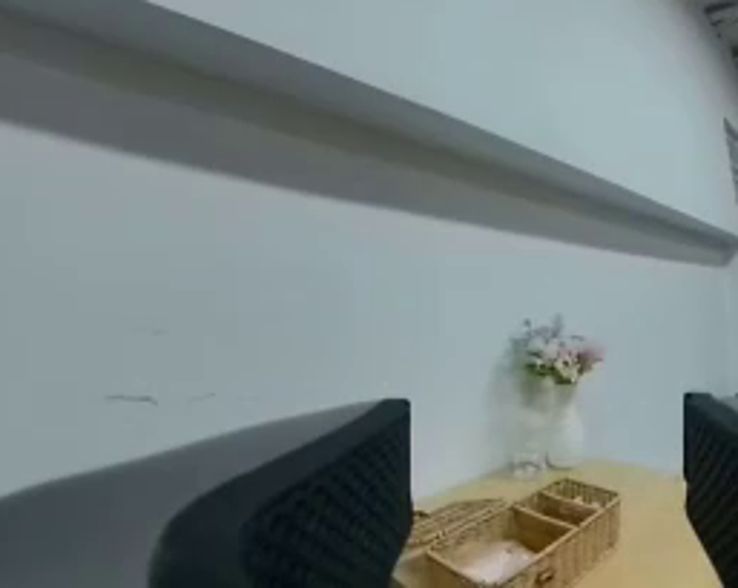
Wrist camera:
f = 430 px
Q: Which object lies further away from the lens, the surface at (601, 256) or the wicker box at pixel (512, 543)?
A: surface at (601, 256)
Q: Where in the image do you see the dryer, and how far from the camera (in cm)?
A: dryer not visible
